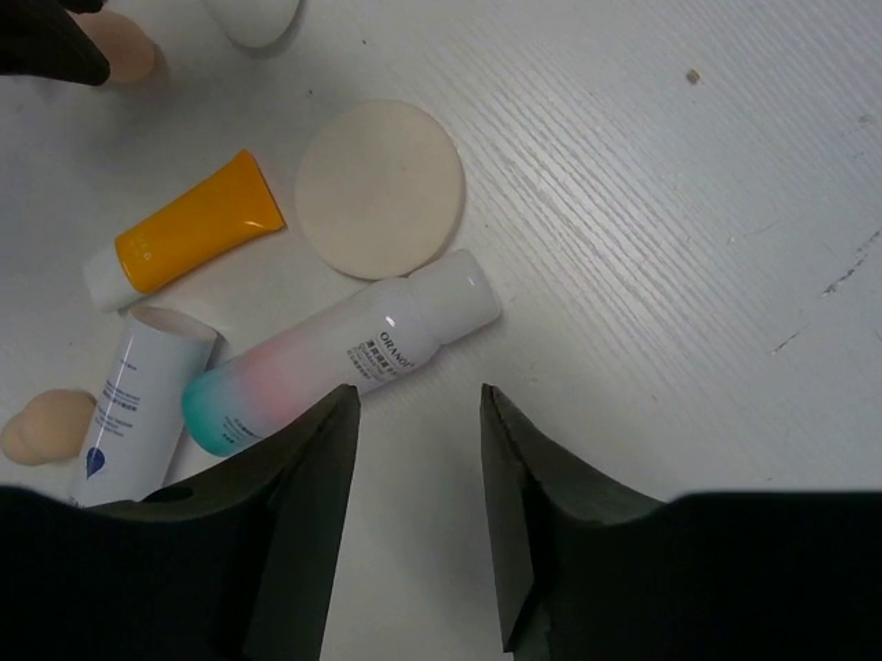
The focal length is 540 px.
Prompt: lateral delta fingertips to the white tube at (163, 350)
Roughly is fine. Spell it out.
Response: Left: five inches

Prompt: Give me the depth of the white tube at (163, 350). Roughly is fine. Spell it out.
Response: Ten inches

